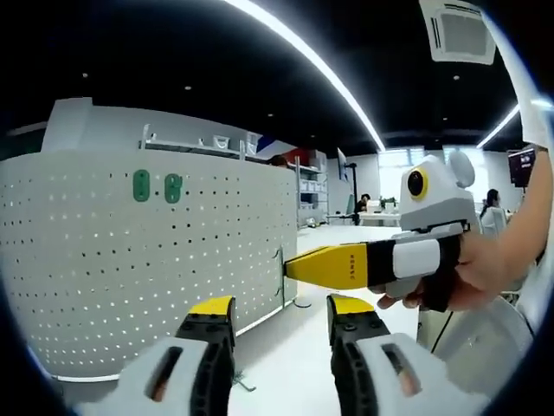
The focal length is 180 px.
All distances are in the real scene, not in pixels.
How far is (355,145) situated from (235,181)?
544.6 cm

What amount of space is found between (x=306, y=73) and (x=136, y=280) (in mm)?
2798

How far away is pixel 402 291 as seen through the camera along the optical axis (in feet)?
0.32

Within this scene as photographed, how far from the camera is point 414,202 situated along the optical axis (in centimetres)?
13.7

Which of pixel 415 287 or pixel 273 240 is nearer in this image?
pixel 415 287

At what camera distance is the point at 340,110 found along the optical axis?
10.121ft

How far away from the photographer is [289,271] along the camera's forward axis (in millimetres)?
107

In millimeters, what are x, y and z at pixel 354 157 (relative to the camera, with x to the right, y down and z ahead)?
(2510, -1810, 5600)

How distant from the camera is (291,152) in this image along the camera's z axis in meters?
4.69

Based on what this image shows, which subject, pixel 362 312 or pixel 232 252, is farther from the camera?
pixel 232 252

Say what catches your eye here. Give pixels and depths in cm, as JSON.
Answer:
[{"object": "plate", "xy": [130, 269], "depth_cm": 18.5}, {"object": "bench", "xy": [299, 347], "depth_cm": 29.2}]

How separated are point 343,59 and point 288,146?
9.964ft

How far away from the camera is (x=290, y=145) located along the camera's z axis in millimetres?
4682

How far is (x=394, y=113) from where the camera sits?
2.94 metres

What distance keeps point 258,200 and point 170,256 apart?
8.28 inches

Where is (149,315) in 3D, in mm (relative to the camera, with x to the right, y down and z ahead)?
(-204, 163, 197)

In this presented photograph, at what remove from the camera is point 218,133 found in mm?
2998

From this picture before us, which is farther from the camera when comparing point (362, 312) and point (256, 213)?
point (256, 213)
